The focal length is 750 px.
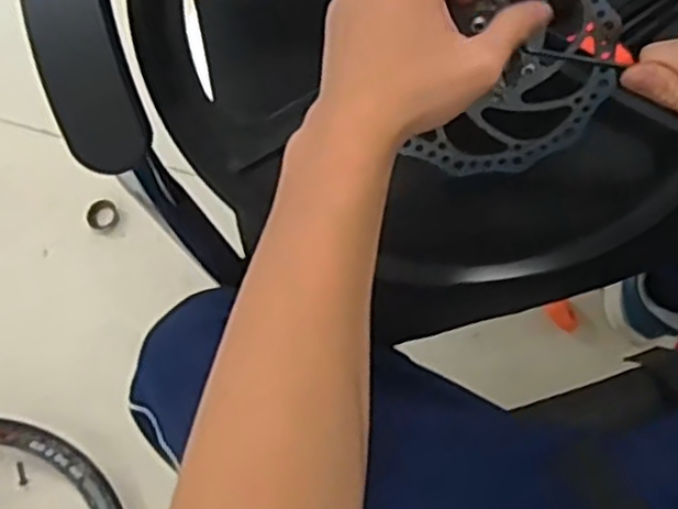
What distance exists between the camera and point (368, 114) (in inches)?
13.42

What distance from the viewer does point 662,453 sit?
485 millimetres

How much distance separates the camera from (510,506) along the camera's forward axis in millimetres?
506

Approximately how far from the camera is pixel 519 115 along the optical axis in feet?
1.444

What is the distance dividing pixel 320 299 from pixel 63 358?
891 millimetres

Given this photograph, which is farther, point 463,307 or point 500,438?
point 463,307

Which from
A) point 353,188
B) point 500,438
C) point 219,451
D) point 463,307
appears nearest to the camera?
point 219,451

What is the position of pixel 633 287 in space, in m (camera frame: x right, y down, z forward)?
(0.361, 0.043, 0.892)

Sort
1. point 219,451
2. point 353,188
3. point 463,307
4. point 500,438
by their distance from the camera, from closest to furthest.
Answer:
point 219,451 < point 353,188 < point 500,438 < point 463,307

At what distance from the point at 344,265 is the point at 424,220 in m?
0.298

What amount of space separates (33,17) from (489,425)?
38.0 centimetres

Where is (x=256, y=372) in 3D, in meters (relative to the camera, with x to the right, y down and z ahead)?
(-0.027, 0.041, 0.295)

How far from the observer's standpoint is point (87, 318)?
1.142 m

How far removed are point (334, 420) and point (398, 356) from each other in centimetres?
29.2

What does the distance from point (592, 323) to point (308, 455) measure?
2.427ft

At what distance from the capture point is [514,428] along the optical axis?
0.530 meters

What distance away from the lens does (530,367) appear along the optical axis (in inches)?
39.57

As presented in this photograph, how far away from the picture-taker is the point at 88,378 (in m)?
1.122

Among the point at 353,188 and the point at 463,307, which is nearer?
the point at 353,188

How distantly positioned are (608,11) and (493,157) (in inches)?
4.53

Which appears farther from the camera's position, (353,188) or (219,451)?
(353,188)

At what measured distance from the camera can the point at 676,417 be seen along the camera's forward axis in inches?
19.67

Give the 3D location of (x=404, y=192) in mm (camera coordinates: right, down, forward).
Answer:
(55, -50, 607)
